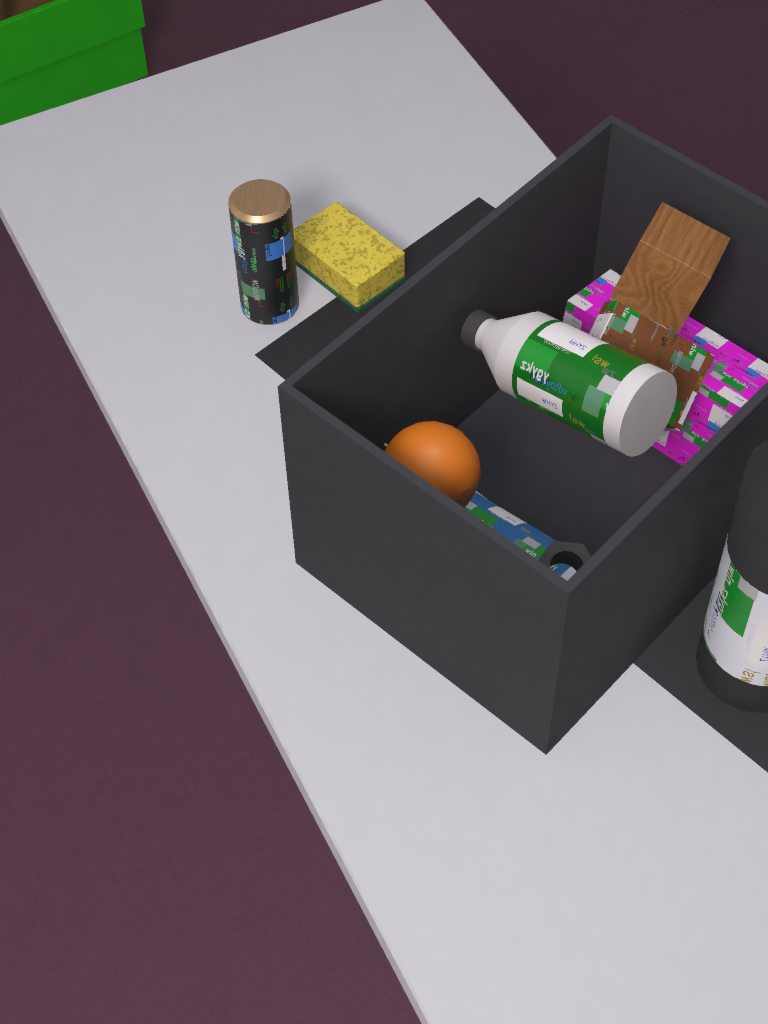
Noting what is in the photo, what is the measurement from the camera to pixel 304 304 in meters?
1.495

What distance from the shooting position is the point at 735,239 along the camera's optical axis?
1291 mm

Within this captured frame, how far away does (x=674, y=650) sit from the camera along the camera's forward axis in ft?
4.179

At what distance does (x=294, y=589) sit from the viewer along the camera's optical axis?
1.313 m

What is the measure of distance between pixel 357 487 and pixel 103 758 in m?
1.207

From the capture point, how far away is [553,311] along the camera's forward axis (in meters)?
1.424

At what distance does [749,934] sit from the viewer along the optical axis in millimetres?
1140

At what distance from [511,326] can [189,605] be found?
1.257m

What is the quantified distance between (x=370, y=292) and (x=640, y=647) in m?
0.429

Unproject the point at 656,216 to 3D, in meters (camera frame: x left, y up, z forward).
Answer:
(-0.208, 0.226, 1.252)

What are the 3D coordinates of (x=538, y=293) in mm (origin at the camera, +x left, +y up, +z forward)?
(-130, 184, 1379)

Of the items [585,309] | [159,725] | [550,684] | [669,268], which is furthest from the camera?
[159,725]

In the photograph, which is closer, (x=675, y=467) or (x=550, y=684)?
(x=550, y=684)

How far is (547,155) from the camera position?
1.607 m

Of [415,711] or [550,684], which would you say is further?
[415,711]

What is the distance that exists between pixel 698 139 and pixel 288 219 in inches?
69.39

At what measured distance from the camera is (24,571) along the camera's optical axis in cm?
243.9
